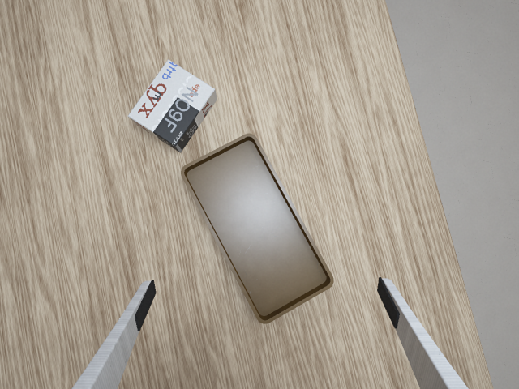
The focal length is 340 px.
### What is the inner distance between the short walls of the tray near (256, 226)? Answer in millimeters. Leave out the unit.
162

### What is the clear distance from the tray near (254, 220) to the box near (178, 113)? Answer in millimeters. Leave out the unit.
18

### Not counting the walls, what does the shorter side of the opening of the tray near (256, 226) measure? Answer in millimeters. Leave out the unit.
76

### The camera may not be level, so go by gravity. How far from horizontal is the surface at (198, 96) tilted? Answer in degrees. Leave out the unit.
0

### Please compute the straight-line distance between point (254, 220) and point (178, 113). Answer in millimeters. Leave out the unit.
126

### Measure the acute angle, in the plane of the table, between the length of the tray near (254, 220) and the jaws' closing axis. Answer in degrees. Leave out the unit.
62

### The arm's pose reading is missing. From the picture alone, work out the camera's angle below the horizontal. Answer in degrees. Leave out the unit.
84

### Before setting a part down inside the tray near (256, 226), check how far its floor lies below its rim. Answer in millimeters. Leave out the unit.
16

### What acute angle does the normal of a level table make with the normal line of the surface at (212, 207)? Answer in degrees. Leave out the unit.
0

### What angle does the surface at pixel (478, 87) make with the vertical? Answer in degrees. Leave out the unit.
90

